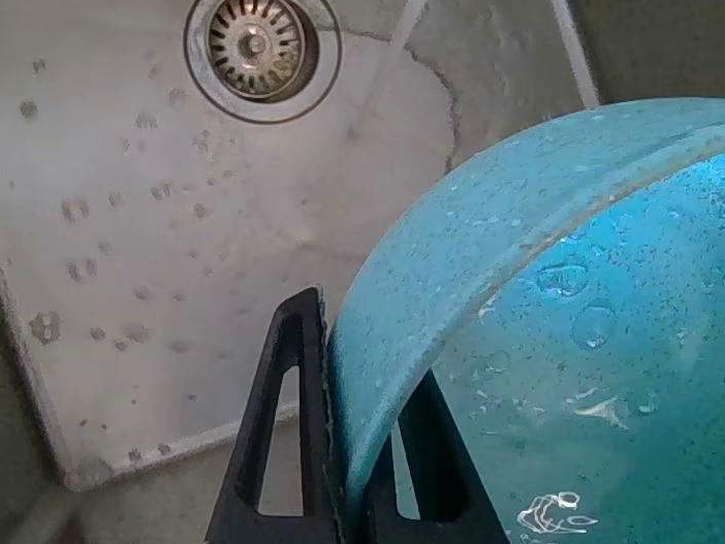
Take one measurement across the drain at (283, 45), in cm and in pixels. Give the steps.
Real span ≈ 12.1 cm
Endpoints: (185, 45), (340, 45)
Span in pixels = 340 - 185 = 155 px
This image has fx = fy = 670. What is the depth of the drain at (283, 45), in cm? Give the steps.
Distance from the camera = focal length * real span / span in pixels = 670 * 12.1 / 155 = 52.3 cm
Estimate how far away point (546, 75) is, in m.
0.531
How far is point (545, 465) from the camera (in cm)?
17.0
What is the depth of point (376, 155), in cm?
52.3
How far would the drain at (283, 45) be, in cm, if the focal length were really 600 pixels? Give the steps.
Distance from the camera = focal length * real span / span in pixels = 600 * 12.1 / 155 = 46.8 cm
